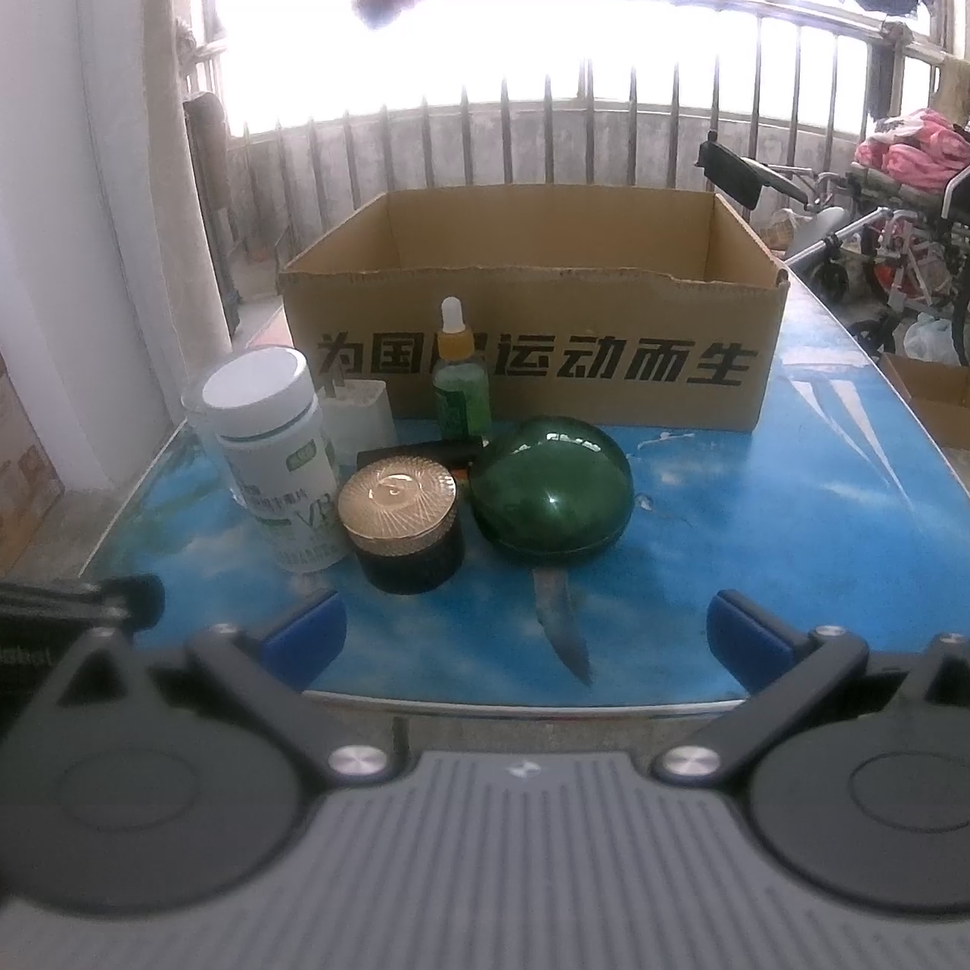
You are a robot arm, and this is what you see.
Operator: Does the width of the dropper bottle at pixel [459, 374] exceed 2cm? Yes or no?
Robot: yes
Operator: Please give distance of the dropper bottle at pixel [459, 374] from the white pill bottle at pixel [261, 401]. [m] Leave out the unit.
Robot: 0.130
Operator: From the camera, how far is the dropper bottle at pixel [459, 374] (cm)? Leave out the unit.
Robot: 32.5
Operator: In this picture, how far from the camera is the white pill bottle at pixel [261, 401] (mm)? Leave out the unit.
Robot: 221
